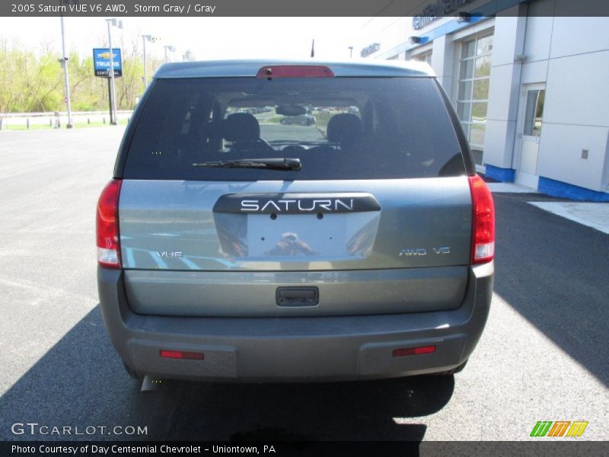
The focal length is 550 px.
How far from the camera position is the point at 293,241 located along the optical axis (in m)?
2.52

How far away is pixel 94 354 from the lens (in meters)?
3.87

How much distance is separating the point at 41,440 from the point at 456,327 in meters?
2.22

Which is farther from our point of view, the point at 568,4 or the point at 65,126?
the point at 65,126

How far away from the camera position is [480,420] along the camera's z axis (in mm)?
3090

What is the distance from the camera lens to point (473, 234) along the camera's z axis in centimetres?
265

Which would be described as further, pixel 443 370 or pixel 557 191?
pixel 557 191

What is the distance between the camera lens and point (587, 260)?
6.41m

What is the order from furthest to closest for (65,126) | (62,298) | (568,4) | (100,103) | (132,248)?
(100,103) → (65,126) → (568,4) → (62,298) → (132,248)

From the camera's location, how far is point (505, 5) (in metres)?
13.4

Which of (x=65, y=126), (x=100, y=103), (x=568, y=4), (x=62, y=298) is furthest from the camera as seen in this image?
(x=100, y=103)

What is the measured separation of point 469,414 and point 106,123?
4890cm

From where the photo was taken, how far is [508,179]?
13531 millimetres

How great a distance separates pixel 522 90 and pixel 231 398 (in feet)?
39.8

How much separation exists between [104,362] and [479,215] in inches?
104

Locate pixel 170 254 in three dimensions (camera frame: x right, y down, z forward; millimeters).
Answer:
(-619, 118, 2553)

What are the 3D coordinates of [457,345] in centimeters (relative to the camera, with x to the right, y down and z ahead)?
(73, 56, 264)

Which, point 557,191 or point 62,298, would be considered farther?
point 557,191

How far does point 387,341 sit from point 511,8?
1285cm

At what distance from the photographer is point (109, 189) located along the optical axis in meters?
2.60

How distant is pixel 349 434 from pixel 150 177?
1695mm

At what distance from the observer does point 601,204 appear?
9750mm

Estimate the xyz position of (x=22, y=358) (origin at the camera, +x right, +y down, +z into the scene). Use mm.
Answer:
(-1954, 899, 3814)
